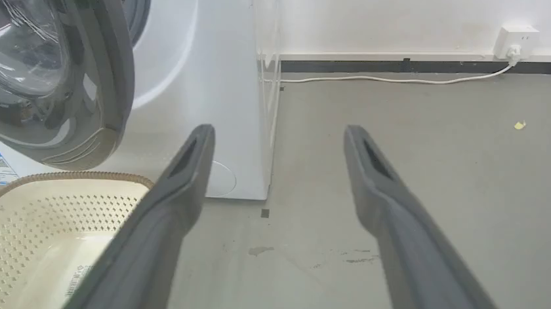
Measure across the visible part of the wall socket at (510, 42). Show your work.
Real span ≈ 11.4 cm
Edge pixels: (496, 42), (538, 42)
Span in the image = 538 − 496 = 42 px
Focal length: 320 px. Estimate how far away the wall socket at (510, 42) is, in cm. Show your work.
Distance from the camera = focal length × real span ÷ span in the image = 320 × 11.4 ÷ 42 = 86.9 cm
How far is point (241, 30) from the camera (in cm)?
41.3
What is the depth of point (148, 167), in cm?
60.3
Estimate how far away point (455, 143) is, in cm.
78.0
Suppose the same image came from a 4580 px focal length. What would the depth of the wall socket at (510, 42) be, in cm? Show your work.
Distance from the camera = focal length × real span ÷ span in the image = 4580 × 11.4 ÷ 42 = 1243.1 cm
